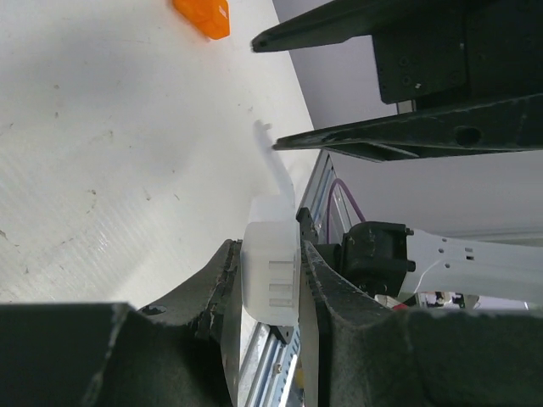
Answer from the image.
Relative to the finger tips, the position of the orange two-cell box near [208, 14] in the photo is higher.
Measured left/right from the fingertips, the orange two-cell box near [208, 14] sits 61 mm left.
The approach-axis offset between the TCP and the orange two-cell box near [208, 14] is 243 mm.
